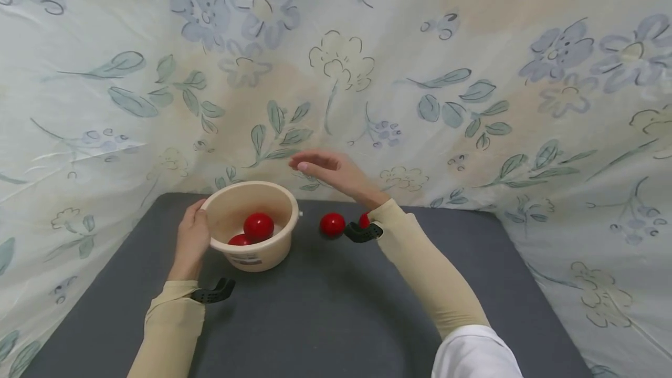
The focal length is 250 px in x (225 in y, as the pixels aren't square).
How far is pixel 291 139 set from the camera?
0.545 metres

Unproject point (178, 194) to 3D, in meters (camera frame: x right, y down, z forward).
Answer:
(-0.459, 0.018, 0.724)

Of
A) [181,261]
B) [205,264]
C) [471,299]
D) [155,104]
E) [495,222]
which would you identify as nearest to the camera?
[471,299]

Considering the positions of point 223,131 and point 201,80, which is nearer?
point 201,80

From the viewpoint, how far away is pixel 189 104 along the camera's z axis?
19.69 inches

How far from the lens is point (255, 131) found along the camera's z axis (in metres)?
0.551

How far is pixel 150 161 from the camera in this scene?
535 millimetres

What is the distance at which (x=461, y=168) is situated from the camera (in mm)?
632

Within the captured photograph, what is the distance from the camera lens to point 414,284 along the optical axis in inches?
14.64

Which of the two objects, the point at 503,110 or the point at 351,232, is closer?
the point at 351,232

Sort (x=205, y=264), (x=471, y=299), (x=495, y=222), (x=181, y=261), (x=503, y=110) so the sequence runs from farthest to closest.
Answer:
(x=495, y=222), (x=205, y=264), (x=503, y=110), (x=181, y=261), (x=471, y=299)

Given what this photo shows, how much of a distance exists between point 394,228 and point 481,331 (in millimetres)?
177

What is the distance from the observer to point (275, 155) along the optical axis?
58.0 cm

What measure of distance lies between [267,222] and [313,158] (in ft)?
0.810

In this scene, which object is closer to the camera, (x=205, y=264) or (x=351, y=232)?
(x=351, y=232)

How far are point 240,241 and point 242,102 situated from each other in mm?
335

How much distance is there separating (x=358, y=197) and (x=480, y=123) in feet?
1.160

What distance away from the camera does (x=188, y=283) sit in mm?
391

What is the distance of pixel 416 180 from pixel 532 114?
284 millimetres

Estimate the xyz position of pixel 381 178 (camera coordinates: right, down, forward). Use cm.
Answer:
(12.7, -3.2, 66.1)

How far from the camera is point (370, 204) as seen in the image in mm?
389

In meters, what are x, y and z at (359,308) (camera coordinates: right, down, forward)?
(0.052, 0.276, 0.516)

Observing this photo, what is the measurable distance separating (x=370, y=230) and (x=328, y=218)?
0.820ft
